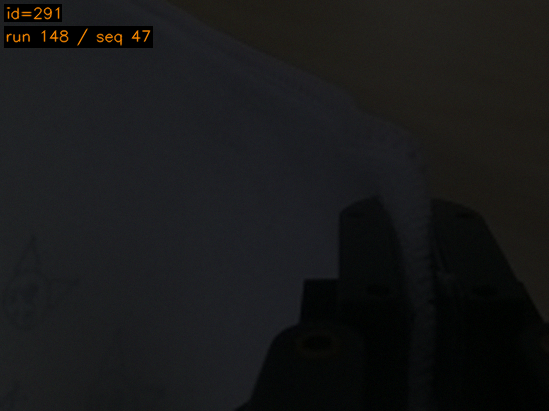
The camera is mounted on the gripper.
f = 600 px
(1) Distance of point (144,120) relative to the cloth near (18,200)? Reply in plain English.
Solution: Around 4.7 centimeters.
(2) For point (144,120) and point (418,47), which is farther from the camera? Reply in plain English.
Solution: Point (418,47) is further away.
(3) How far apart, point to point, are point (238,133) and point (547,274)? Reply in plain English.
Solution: roughly 9.6 centimeters
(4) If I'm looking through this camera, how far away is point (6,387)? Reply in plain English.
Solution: I'd estimate 17.3 centimeters.
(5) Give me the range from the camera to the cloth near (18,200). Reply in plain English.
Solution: Somewhere near 18.9 centimeters.
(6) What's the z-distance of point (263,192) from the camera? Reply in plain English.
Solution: Depth: 15.1 centimeters.
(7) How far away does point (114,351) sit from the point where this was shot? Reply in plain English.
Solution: Approximately 16.1 centimeters.
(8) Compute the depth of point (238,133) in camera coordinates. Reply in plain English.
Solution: 16.0 centimeters, roughly.
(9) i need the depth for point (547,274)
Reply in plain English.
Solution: 16.5 centimeters.
